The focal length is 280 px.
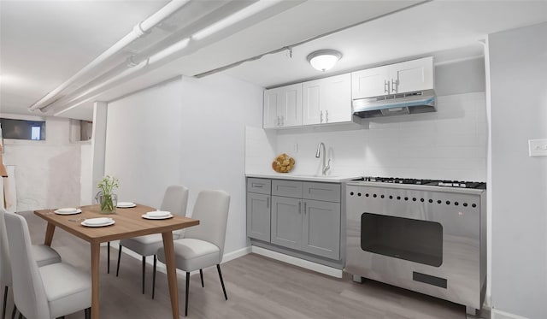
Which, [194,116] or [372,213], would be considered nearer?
[372,213]

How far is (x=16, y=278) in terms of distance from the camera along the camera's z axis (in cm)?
156

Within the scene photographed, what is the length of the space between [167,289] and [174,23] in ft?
7.56

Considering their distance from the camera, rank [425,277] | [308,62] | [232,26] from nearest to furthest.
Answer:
[232,26], [425,277], [308,62]

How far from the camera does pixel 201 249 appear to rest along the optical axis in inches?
91.3

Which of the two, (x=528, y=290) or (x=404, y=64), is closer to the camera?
(x=528, y=290)

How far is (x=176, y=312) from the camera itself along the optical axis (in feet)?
6.70

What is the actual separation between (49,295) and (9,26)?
205 centimetres

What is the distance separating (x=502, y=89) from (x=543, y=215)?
3.21ft

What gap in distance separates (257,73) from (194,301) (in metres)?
2.50

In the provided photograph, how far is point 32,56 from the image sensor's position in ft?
9.16

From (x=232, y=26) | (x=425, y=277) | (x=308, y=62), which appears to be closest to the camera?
(x=232, y=26)

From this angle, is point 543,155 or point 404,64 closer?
point 543,155

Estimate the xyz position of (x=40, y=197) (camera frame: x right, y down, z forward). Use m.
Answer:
(-5.37, 0.89, 6.53)

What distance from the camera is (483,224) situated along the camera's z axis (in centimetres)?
222

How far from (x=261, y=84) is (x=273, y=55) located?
1.09m

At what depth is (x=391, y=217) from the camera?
106 inches

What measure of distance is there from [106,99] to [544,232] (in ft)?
17.4

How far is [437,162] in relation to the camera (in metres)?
2.95

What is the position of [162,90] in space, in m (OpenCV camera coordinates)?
(-1.34, -0.84, 3.44)

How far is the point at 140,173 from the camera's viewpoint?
12.1ft

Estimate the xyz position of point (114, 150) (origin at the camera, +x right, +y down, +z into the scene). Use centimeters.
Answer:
(-243, -13, 431)

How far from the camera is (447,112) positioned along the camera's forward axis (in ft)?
9.53
